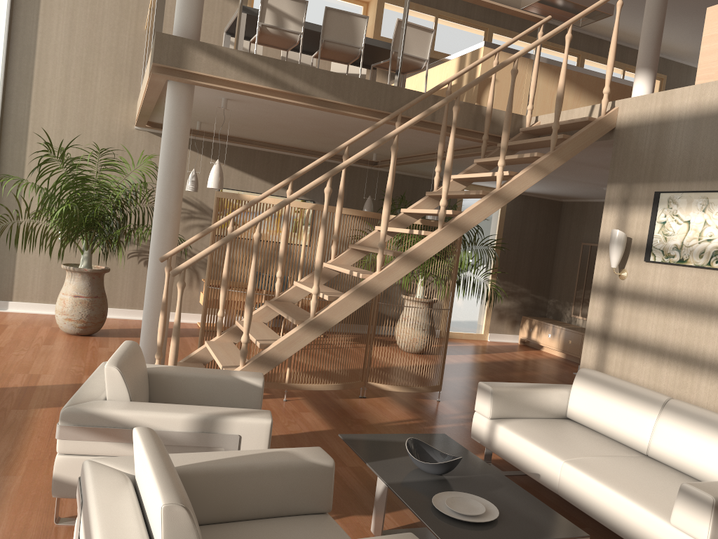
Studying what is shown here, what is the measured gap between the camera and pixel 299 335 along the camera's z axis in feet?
13.0

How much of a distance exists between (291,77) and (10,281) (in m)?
4.69

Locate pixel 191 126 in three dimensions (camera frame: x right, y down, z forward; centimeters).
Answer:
(-205, -175, 762)

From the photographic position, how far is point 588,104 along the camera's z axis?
7165mm

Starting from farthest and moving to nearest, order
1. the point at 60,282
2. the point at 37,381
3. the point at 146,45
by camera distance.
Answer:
1. the point at 60,282
2. the point at 146,45
3. the point at 37,381

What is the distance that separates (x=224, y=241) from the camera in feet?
12.3

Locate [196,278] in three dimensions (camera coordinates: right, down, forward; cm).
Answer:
(-213, 12, 816)

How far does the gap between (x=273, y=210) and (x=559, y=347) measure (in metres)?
6.48

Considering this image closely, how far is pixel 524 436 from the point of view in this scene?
3.70 metres

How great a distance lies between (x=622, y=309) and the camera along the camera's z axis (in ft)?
14.8

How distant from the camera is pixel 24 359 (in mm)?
5386

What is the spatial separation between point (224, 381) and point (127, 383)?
697 millimetres

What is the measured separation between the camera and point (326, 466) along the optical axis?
2379mm

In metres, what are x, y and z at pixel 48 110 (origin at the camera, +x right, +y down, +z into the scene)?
(-3.66, -1.87, 7.33)

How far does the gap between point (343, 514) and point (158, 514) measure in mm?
1813

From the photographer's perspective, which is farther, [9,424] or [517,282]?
[517,282]

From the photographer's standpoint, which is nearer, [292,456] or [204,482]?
[204,482]

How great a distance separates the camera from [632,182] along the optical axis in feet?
14.8

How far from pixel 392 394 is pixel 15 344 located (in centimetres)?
359

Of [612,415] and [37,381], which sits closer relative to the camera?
[612,415]

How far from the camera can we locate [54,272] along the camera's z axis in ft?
24.7

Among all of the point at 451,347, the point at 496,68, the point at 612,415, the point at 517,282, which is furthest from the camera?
the point at 517,282

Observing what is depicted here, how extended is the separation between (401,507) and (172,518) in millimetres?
2082
